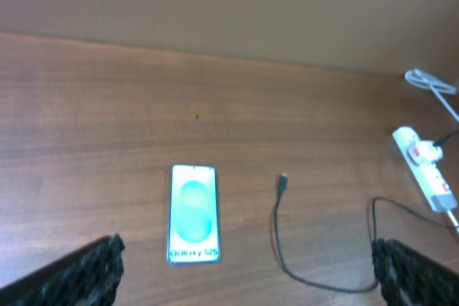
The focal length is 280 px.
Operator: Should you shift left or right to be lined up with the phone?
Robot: Left.
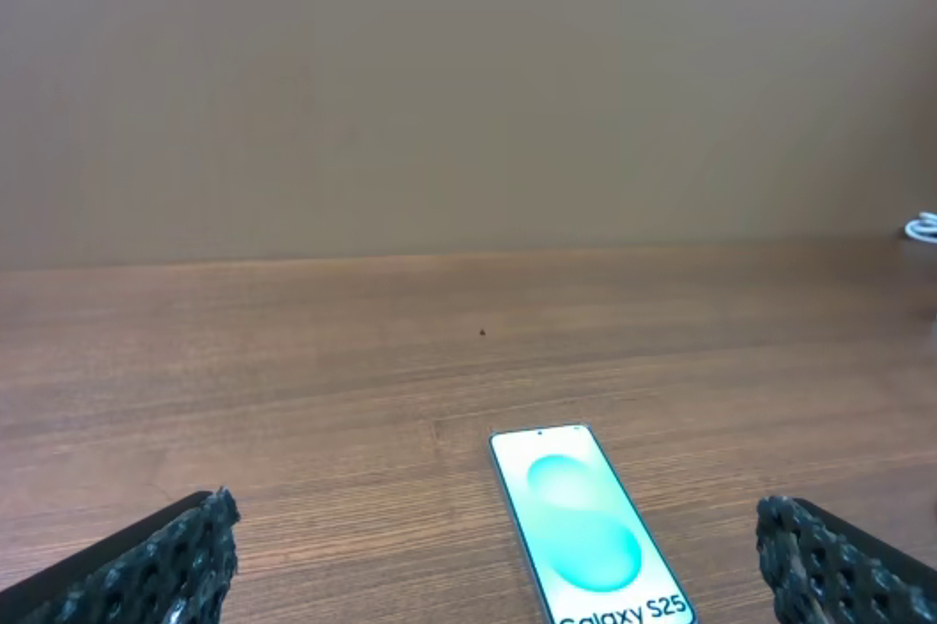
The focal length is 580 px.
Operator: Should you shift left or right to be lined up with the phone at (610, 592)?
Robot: Right.
